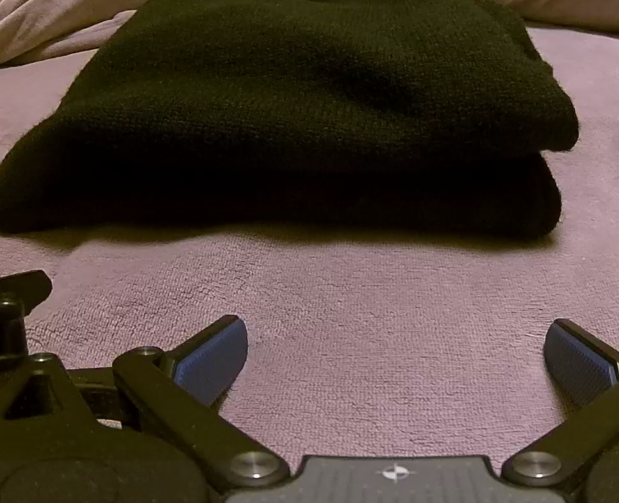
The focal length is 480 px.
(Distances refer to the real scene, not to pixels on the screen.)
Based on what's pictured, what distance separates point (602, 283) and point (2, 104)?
47.2 cm

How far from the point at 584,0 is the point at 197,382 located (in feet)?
2.013

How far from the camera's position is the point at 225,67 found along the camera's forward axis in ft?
0.598

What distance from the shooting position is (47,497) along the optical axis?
0.050m

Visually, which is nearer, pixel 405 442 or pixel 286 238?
pixel 405 442

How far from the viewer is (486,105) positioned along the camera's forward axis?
14.1cm

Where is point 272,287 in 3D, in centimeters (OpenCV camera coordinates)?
(-1.2, 1.2, 15.7)

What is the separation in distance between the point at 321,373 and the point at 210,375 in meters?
0.034

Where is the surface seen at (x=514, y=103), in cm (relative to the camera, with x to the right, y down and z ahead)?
(6.5, -4.8, 13.9)

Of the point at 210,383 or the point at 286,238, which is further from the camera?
the point at 286,238

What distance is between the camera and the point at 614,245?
0.525ft

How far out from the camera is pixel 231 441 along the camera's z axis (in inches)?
2.64

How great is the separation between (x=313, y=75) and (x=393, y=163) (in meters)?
0.047

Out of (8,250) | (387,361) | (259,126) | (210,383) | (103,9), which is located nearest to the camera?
(210,383)

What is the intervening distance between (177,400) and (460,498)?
49 millimetres

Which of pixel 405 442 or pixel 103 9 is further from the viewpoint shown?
pixel 103 9

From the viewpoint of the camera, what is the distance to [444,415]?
114 millimetres

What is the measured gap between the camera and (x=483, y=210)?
0.162 metres

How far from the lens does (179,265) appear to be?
0.167m

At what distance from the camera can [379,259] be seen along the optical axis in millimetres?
165

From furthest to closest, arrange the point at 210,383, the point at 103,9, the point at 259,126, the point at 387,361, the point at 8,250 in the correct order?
the point at 103,9 > the point at 8,250 > the point at 259,126 > the point at 387,361 > the point at 210,383

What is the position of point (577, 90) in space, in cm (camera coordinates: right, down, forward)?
(19.9, -12.2, 30.5)

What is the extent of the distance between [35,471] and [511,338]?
0.411 ft
